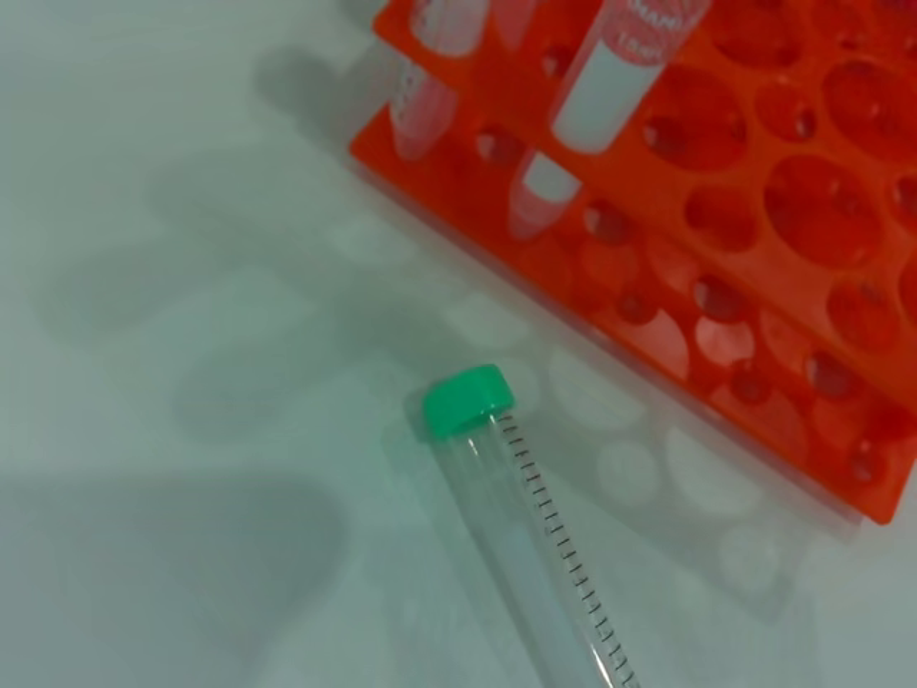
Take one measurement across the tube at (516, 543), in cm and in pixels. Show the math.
Real size: about 2.2 cm
Opposite edges: (484, 558), (564, 523)
Size in pixels = sqrt((564 - 484)^2 + (558 - 523)^2) = 87 px
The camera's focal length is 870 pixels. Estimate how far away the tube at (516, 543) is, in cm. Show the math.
Distance = focal length * real size / size in pixels = 870 * 2.2 / 87 = 22.0 cm
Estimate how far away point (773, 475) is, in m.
0.23
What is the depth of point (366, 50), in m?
0.25
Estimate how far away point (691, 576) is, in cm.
21.5
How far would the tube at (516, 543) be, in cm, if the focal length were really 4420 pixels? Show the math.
Distance = focal length * real size / size in pixels = 4420 * 2.2 / 87 = 111.8 cm
